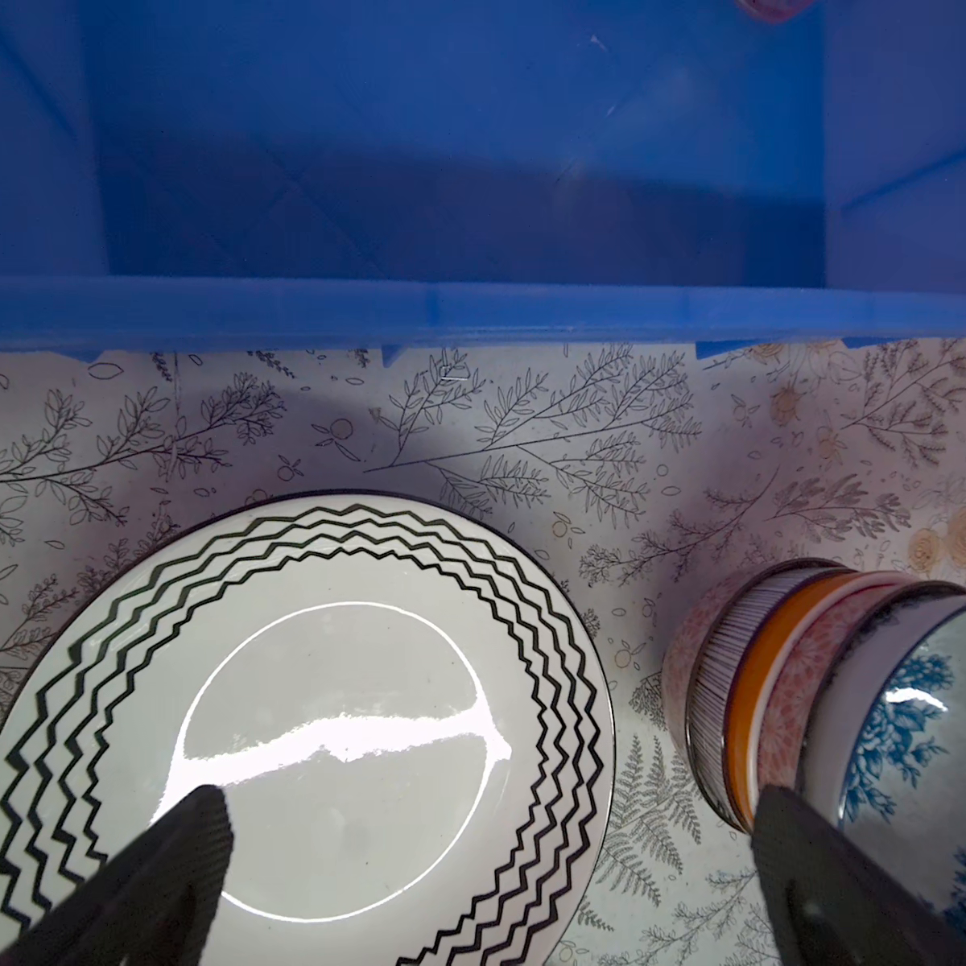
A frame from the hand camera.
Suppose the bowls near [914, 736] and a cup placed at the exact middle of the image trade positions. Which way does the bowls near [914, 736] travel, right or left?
Left.
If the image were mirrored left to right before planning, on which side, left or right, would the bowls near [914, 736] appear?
Left.
